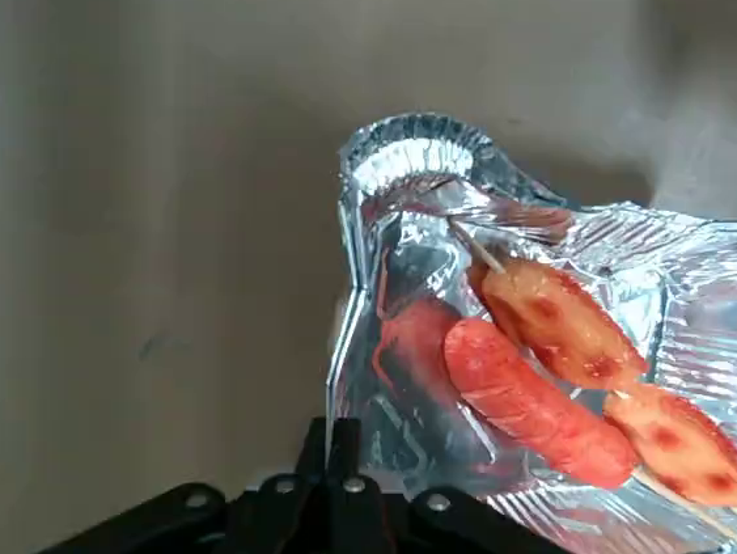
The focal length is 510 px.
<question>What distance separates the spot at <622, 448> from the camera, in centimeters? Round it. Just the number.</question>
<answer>17</answer>
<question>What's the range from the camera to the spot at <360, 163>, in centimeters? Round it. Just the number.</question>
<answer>16</answer>
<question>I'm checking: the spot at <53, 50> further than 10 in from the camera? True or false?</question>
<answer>False.</answer>
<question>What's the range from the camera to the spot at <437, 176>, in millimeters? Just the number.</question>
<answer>171</answer>
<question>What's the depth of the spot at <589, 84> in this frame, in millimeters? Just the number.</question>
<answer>227</answer>
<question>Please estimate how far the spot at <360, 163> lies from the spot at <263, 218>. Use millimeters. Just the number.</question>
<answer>81</answer>
